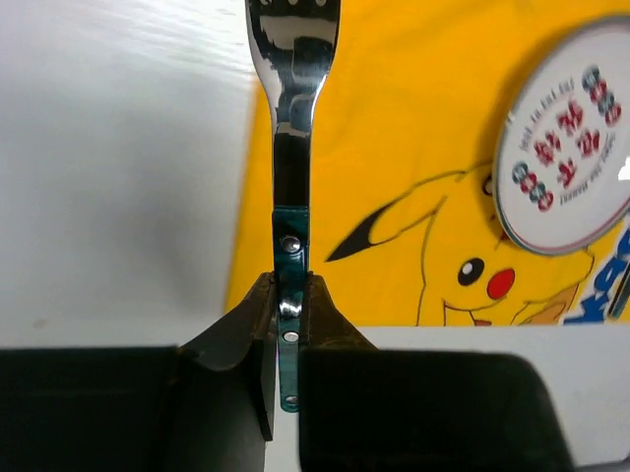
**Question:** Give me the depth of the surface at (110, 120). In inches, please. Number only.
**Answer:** 8.9

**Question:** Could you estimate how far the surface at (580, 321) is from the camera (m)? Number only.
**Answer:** 0.448

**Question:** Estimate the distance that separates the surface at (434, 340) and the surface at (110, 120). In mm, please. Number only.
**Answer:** 335

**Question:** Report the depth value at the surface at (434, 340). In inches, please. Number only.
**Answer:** 15.0

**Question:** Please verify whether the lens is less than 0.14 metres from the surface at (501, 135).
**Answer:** No

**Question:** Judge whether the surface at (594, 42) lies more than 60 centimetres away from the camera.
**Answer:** No

